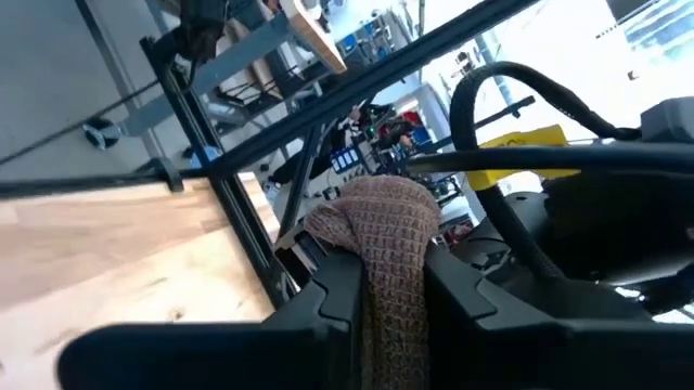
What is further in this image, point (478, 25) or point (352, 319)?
point (478, 25)

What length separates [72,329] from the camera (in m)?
0.315

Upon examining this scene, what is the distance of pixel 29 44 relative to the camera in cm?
128.8

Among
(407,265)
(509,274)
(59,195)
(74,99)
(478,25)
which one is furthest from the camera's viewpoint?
(74,99)

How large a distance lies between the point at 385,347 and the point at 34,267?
0.371 m

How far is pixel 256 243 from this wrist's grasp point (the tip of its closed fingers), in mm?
545

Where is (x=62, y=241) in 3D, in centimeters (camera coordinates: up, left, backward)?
(-4.6, 27.9, -34.3)

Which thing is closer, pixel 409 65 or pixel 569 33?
pixel 409 65

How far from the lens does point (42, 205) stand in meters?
0.342

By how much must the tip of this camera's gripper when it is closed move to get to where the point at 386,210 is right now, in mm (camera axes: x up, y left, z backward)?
(14, 0, 19)

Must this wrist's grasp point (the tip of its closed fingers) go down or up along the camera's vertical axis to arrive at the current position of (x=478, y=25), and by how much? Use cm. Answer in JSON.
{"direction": "up", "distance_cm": 26.6}

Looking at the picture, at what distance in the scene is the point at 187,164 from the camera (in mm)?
575

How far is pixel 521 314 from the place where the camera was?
60 millimetres

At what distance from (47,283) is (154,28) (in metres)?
2.214

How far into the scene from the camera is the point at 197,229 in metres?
0.527

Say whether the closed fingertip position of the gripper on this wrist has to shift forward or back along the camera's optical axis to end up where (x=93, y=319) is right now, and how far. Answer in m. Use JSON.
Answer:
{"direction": "forward", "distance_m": 0.226}

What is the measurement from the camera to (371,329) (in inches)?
3.23

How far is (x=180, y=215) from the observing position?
509mm

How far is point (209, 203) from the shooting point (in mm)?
584

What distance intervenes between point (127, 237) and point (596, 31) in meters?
3.956

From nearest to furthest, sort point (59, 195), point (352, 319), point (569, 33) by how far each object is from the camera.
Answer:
point (352, 319), point (59, 195), point (569, 33)

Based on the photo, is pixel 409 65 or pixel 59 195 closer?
pixel 59 195

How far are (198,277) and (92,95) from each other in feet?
4.496

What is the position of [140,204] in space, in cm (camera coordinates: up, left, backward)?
(-1.3, 26.5, -45.2)

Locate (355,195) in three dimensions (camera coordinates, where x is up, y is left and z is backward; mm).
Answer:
(0, -2, -95)

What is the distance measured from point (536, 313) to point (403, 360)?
3.2 centimetres

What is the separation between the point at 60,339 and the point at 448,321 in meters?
0.371
